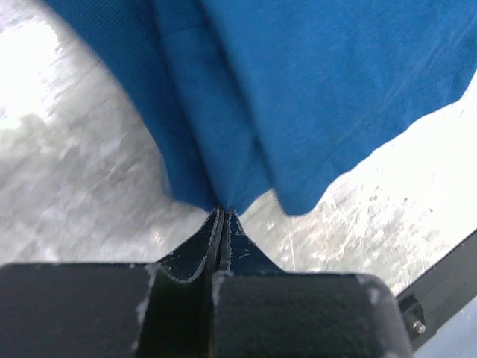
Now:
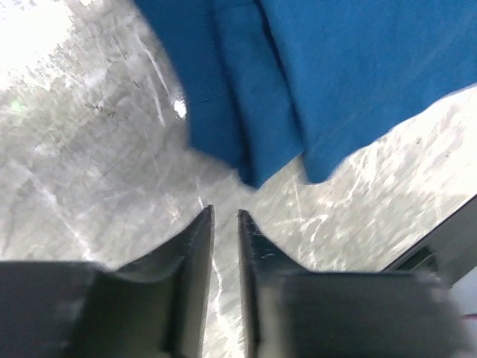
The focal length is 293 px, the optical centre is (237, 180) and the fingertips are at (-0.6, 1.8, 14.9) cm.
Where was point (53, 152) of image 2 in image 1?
[60, 216]
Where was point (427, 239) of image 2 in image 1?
[413, 287]
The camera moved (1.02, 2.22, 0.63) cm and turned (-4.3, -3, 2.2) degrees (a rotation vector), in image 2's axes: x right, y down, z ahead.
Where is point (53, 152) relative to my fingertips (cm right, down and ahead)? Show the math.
Same point in image 1: (60, 216)
Lens distortion: small
With the camera's turn undone = (60, 216) rotated by (4.3, 3, -2.2) degrees = (82, 199)
Disparity in y = 199 - 152 = 47 px
Pixels from centre = 199 - 180 = 19 px
Depth = (focal length · move down - pixels from centre · move ahead) / disparity = (293 · 2.22 - 19 · 0.63) / 47 = (650.46 - 11.97) / 47 = 638.49 / 47 = 13.6 cm
Right of the camera ≈ -8.7 cm
Down from the camera ≈ -1.3 cm
From the fingertips = (right, down, depth) - fingertips = (-8.7, -1.3, 13.6) - (-0.6, 1.8, 14.9) = (-8.1, -3.1, -1.3) cm
Between the fingers? no
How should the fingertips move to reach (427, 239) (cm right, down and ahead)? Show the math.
Same point in image 1: (413, 287)
Lens distortion: small
With the camera's turn undone = (413, 287) rotated by (4.3, 3, -2.2) degrees = (434, 259)
Disparity in y = 259 - 239 = 20 px
Pixels from centre = 259 - 180 = 79 px
Depth = (focal length · move down - pixels from centre · move ahead) / disparity = (293 · 2.22 - 79 · 0.63) / 20 = (650.46 - 49.77) / 20 = 600.69 / 20 = 30.0 cm
Right of the camera ≈ 19.7 cm
Down from the camera ≈ 6.1 cm
From the fingertips = (right, down, depth) - fingertips = (19.7, 6.1, 30.0) - (-0.6, 1.8, 14.9) = (20.3, 4.3, 15.1) cm
Between the fingers? no
